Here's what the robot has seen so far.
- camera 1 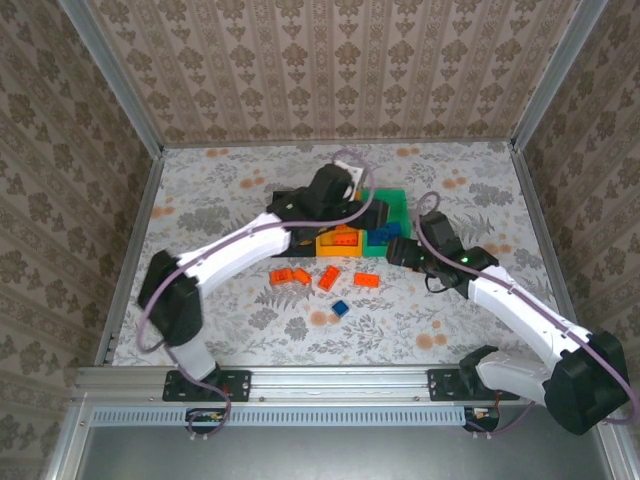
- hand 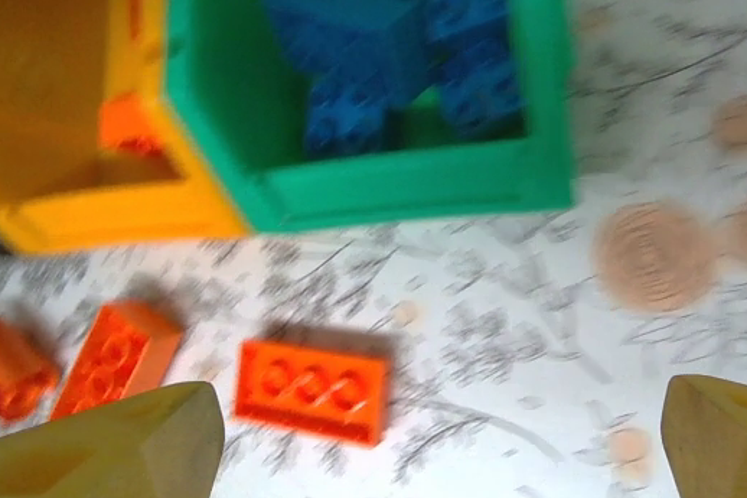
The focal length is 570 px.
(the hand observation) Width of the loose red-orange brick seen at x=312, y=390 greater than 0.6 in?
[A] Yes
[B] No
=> [A]
